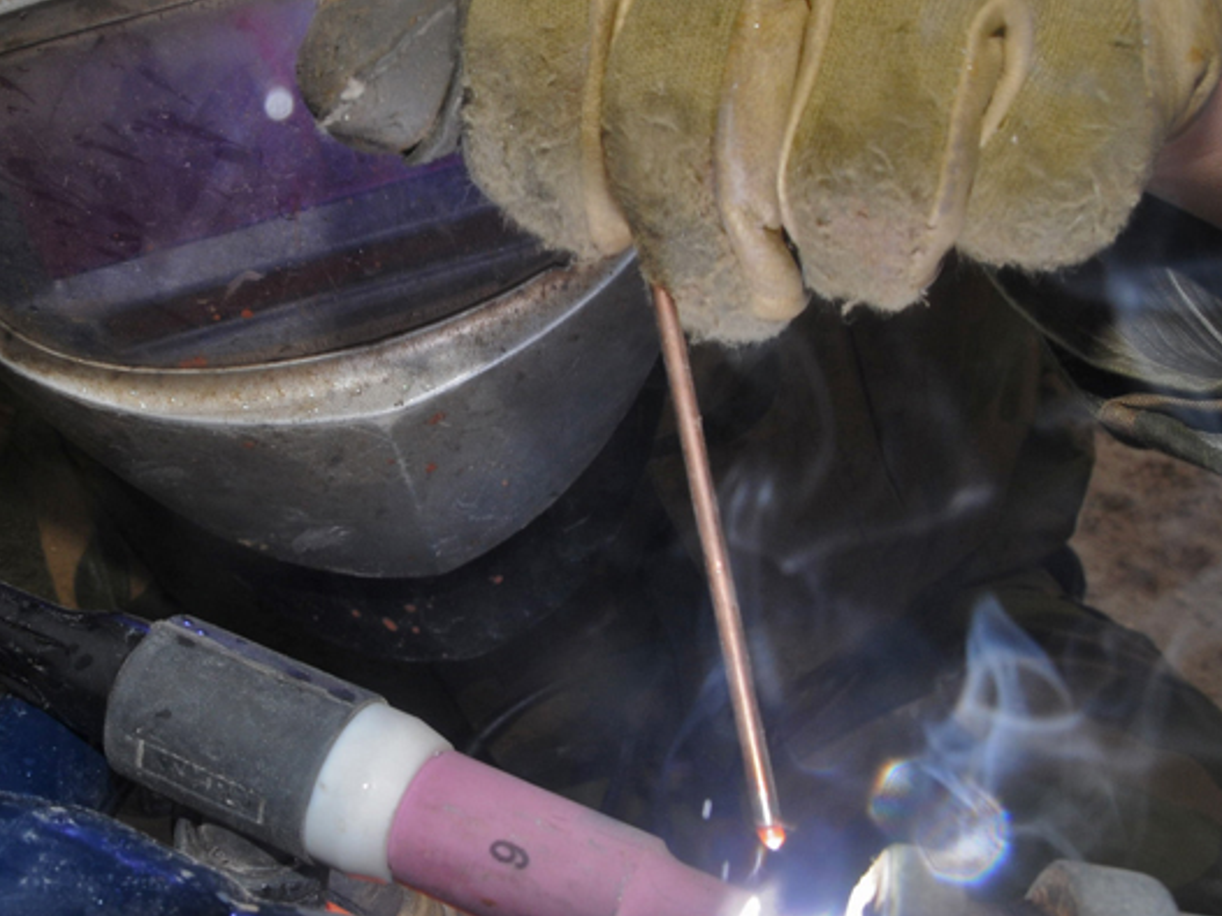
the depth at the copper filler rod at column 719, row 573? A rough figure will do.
213 millimeters

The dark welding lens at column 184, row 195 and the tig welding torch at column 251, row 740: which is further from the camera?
the dark welding lens

